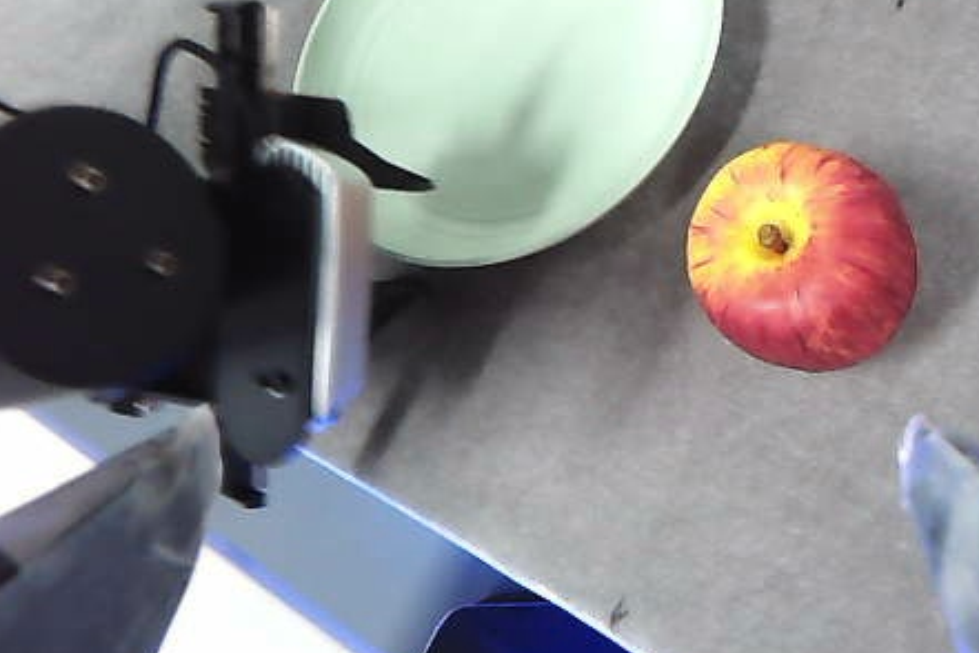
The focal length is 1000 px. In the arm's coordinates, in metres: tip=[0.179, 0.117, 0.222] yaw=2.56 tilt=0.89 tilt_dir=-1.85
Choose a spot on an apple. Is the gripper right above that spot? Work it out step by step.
Apple: at (800, 234)
Going straight down, the gripper lands at: (798, 630)
Error right in the image ≈ 0.019 m
Error up in the image ≈ 0.104 m
Image right, in the arm's axes = (cos(yaw), sin(yaw)) = (cos(2.56), sin(2.56)) = (-0.836, 0.549)
Image up, in the arm's axes = (-sin(yaw), cos(yaw)) = (-0.549, -0.836)
Move = error right · image right + error up · image up = 0.019 · (-0.836, 0.549) + 0.104 · (-0.549, -0.836) = (-0.073, -0.077) m
Goal = tip + move = (0.179, 0.117) + (-0.073, -0.077) = (0.106, 0.040) m
Distance to move = √((-0.073)² + (-0.077)²) = 0.106 m
Lined up (within 0.02 m)? 0.106 ≥ 0.02, so no
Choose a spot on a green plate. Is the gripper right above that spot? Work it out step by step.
Green plate: at (513, 43)
Going straight down, the gripper lands at: (798, 630)
Error right in the image ≈ -0.101 m
Error up in the image ≈ 0.251 m
Image right, in the arm's axes = (cos(yaw), sin(yaw)) = (cos(2.56), sin(2.56)) = (-0.836, 0.549)
Image up, in the arm's axes = (-sin(yaw), cos(yaw)) = (-0.549, -0.836)
Move = error right · image right + error up · image up = -0.101 · (-0.836, 0.549) + 0.251 · (-0.549, -0.836) = (-0.053, -0.265) m
Goal = tip + move = (0.179, 0.117) + (-0.053, -0.265) = (0.126, -0.148) m
Distance to move = √((-0.053)² + (-0.265)²) = 0.270 m
Lined up (within 0.02 m)? 0.270 ≥ 0.02, so no
